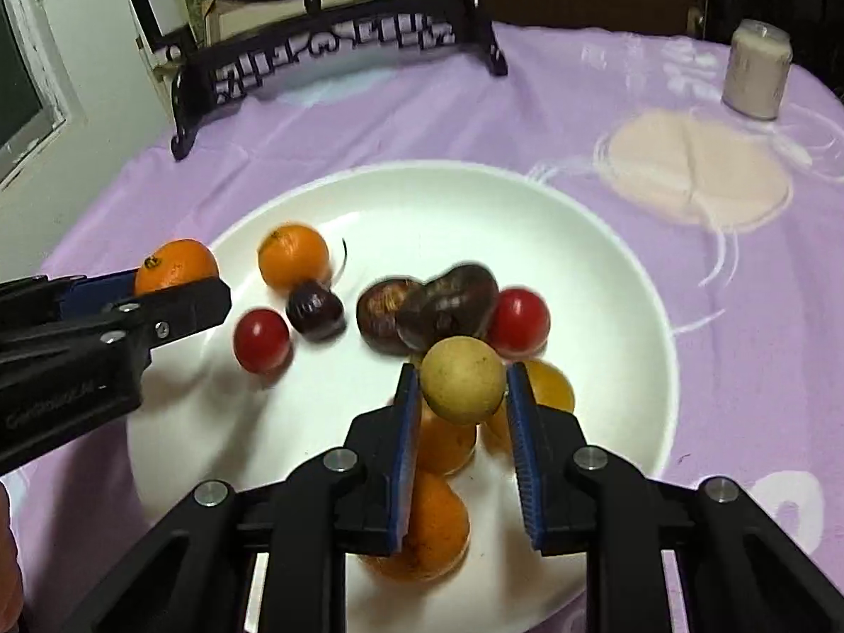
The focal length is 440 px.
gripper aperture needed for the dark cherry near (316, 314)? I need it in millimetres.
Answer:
Approx. 31 mm
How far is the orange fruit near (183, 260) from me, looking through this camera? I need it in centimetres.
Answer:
Approx. 14.0 cm
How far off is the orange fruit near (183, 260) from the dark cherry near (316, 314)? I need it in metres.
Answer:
Approx. 0.073 m
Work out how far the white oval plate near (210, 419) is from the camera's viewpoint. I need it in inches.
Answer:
Approx. 7.2 in
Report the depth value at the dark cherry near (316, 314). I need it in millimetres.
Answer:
Approx. 198 mm
